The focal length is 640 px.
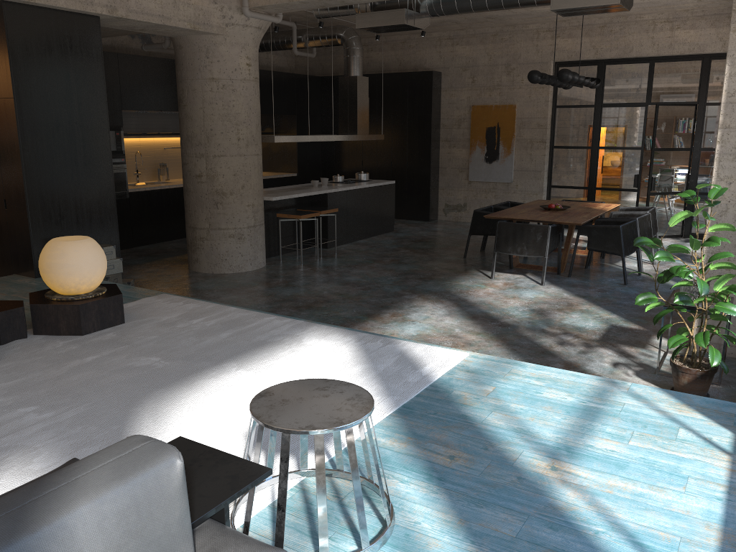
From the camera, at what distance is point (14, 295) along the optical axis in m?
5.67

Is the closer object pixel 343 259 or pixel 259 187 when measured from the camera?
pixel 259 187

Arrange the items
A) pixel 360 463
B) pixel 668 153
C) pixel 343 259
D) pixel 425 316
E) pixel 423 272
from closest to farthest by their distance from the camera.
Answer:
pixel 360 463 → pixel 425 316 → pixel 423 272 → pixel 343 259 → pixel 668 153

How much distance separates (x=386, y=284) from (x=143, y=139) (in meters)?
6.12

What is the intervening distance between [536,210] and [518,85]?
13.7 feet

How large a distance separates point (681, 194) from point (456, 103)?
8.95 meters

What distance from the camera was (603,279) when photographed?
26.9ft

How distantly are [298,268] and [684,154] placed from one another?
7115 millimetres

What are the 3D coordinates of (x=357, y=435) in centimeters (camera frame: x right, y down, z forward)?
(-5, 77, 307)

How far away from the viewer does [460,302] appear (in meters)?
7.12

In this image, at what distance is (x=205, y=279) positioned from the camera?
8.19m

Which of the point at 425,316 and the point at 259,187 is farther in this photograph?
the point at 259,187

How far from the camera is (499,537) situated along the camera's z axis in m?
2.31

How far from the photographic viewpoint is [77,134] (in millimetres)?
6496

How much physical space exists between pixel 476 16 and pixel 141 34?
587cm

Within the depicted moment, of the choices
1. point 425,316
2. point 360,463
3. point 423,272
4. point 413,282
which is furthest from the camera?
point 423,272

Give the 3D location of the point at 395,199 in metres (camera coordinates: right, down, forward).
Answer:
(0.59, -1.64, 13.65)

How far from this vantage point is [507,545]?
227 cm

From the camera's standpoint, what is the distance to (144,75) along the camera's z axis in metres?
10.2

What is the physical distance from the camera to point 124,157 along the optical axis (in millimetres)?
10047

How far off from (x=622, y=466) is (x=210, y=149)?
670 centimetres

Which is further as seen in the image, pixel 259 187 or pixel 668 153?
pixel 668 153

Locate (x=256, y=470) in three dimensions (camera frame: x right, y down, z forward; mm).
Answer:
(-351, 614, 2014)
